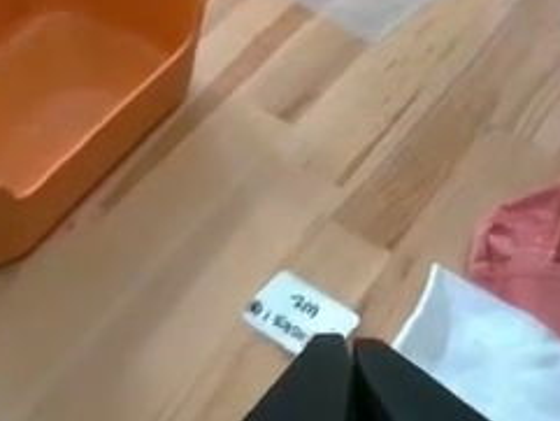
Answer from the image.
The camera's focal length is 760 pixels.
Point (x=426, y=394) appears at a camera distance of 83 millimeters.
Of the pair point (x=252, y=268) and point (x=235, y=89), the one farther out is point (x=235, y=89).
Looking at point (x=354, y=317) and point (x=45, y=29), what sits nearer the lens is point (x=354, y=317).
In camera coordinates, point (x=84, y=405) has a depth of 338 millimeters.
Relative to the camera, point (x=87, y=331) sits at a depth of 360 millimeters.
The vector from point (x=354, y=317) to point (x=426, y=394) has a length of 292 millimeters.
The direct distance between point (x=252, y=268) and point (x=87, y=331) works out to 88 millimeters.
